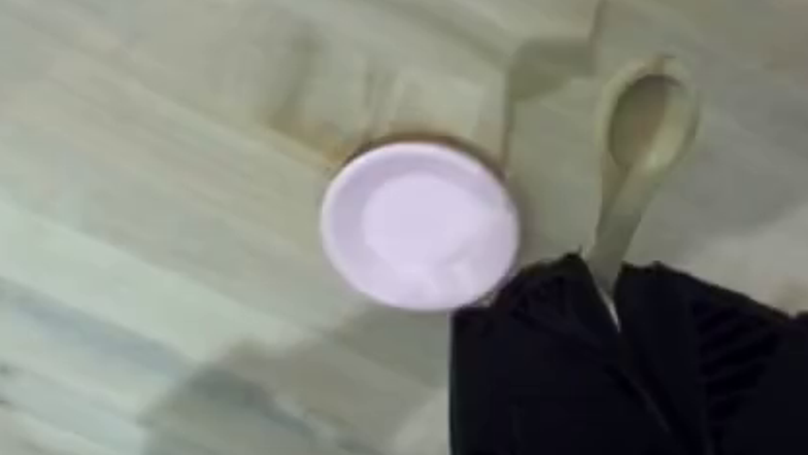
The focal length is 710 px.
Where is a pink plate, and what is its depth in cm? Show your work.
Pixel: (418, 210)
Edge pixels: (321, 226), (517, 226)
Size in the image = 517 - 321 = 196 px
True size ≈ 7.9 cm
Distance from the camera = focal length * true size / size in the image = 710 * 7.9 / 196 = 28.6 cm
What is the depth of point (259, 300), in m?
0.324
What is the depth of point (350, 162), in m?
0.273
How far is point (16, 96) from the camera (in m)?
0.279
